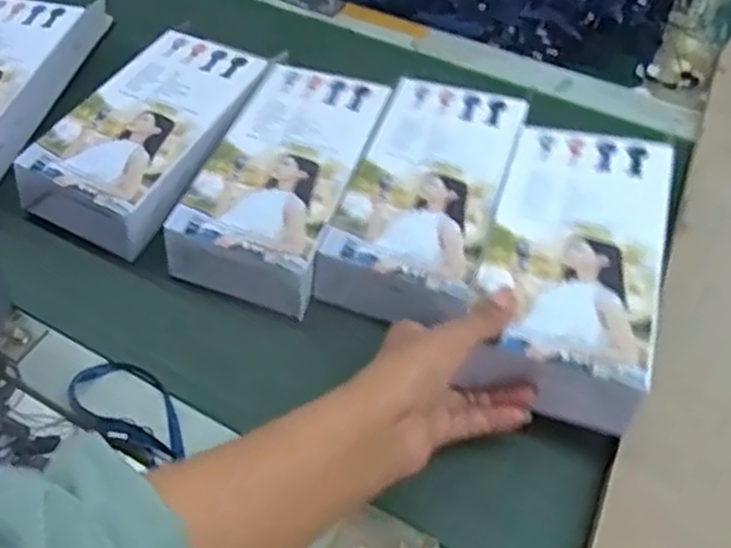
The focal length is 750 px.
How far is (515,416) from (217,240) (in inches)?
8.05

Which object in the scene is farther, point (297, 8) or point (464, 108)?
point (297, 8)

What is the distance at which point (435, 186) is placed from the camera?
0.515 m

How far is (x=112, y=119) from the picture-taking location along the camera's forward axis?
528 millimetres

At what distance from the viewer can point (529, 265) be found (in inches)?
18.17

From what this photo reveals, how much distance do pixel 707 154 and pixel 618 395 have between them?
0.261 m

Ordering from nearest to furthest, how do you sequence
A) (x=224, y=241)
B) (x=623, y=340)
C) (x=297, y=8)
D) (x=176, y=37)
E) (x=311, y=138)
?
(x=623, y=340) < (x=224, y=241) < (x=311, y=138) < (x=176, y=37) < (x=297, y=8)

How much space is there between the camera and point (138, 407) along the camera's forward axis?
45.2 cm

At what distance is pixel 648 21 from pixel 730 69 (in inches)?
5.00

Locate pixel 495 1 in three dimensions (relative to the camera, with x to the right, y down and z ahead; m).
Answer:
(0.129, -0.271, 0.739)

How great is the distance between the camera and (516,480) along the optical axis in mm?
455

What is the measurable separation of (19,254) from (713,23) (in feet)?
2.280

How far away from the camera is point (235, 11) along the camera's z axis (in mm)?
704

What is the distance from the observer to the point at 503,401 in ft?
1.475

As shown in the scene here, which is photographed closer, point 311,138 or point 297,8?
point 311,138

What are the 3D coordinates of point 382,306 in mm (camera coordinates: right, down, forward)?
(10, 19, 475)

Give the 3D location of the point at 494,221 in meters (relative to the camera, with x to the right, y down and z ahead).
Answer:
(0.080, -0.034, 0.484)

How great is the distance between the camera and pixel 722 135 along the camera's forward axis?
2.047 ft

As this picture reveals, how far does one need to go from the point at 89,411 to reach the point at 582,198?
1.091 ft

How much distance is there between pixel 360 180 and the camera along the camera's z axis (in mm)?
513

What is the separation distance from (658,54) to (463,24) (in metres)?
0.186

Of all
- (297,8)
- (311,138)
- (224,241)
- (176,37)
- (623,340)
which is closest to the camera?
(623,340)

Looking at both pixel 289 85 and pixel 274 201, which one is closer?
pixel 274 201
